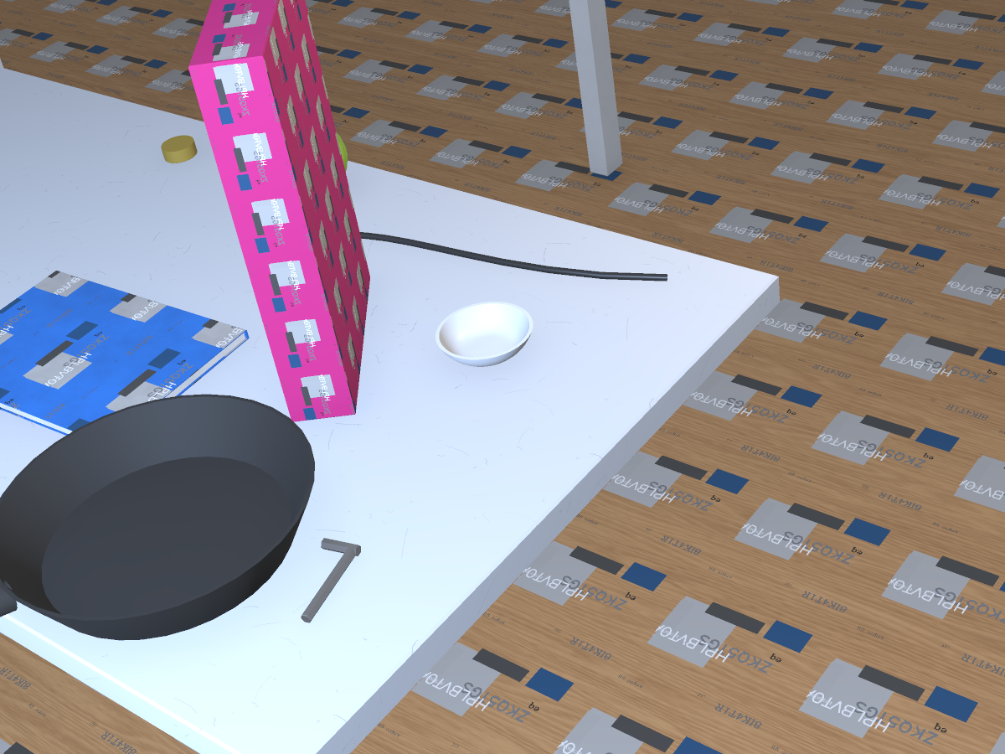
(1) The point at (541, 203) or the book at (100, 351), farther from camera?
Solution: the point at (541, 203)
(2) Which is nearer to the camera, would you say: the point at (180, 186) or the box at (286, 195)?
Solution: the box at (286, 195)
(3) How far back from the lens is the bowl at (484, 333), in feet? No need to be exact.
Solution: ~4 ft
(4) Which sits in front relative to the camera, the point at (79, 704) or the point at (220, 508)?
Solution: the point at (220, 508)
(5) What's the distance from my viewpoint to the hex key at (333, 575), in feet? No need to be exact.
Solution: ~3 ft
